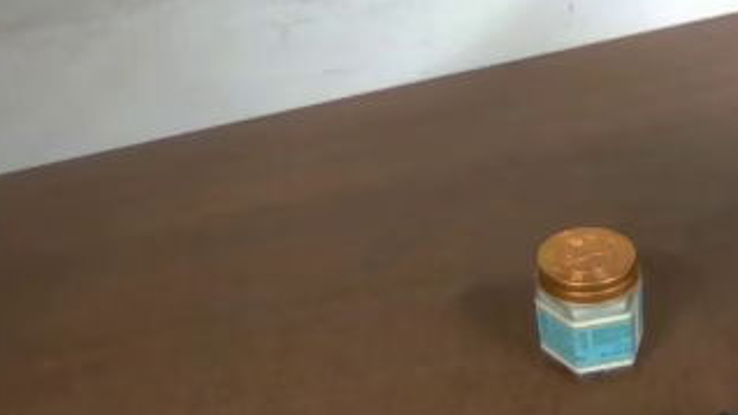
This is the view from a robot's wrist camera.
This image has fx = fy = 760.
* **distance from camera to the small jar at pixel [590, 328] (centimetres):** 30.2
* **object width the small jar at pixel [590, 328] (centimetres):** 4.1
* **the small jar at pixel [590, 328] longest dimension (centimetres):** 6.0
